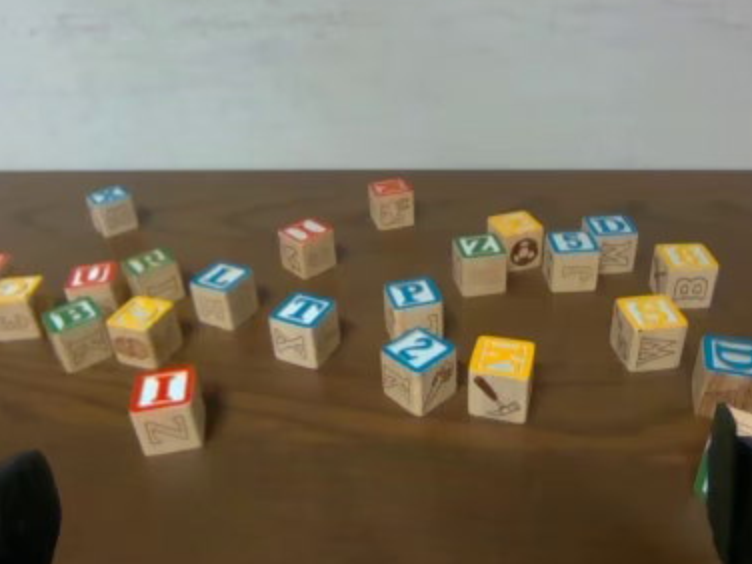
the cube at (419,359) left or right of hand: Right.
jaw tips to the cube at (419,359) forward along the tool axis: 8.4 inches.
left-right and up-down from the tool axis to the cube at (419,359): Right by 0.8 inches; down by 4.3 inches.
